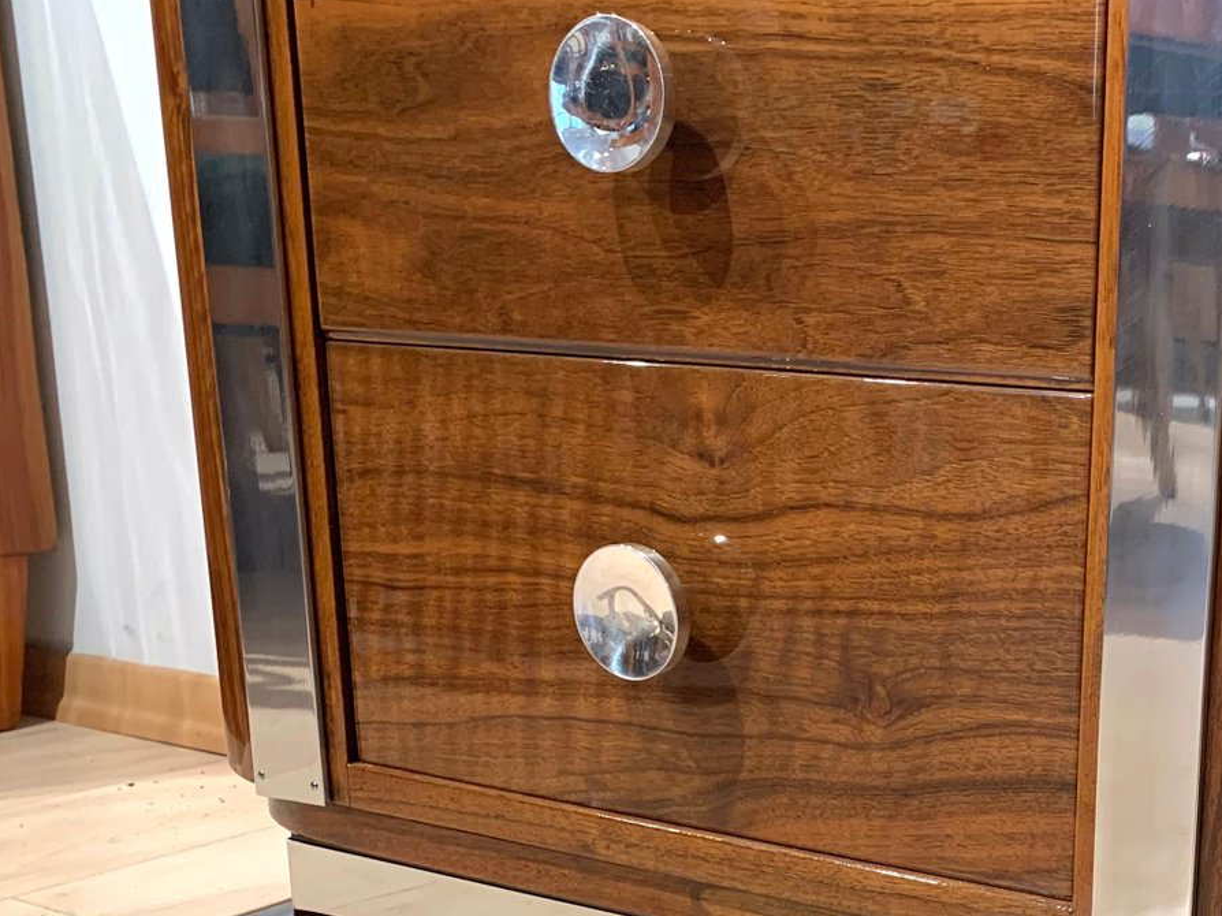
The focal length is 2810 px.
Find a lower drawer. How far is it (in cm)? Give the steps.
Position in the image: (775, 568)
Edges: (342, 514), (1075, 673)
Size in the image = √((1075 − 342)² + (673 − 514)²) = 750 px
Real size ≈ 25.5 cm
Distance = focal length × real size ÷ size in the image = 2810 × 25.5 ÷ 750 = 95.5 cm
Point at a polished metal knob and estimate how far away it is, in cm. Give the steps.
Position in the image: (610, 95)
Edges: (606, 17), (615, 172)
Size in the image = √((615 − 606)² + (172 − 17)²) = 155 px
Real size ≈ 5.1 cm
Distance = focal length × real size ÷ size in the image = 2810 × 5.1 ÷ 155 = 92.5 cm
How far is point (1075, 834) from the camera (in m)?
0.909
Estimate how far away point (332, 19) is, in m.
0.986
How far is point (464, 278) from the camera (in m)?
0.985
